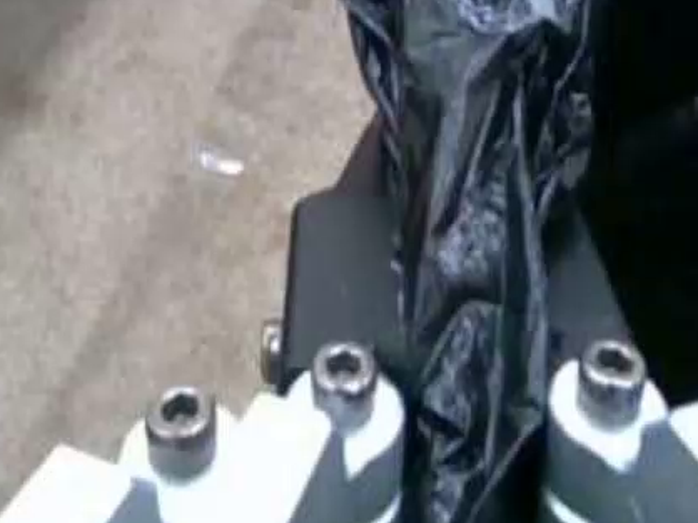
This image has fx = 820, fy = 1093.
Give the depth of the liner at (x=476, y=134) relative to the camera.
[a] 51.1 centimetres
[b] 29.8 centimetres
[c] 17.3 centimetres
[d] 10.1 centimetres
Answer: [d]
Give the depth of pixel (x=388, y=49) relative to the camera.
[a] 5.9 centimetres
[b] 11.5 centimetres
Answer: [b]
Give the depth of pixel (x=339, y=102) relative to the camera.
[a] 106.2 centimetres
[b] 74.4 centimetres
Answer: [b]
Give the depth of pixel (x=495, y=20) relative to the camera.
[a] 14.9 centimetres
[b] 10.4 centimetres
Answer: [b]
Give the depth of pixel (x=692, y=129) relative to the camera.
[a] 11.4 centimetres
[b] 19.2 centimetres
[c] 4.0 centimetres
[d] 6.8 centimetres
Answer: [b]
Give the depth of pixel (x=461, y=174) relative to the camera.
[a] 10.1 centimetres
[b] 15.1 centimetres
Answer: [a]
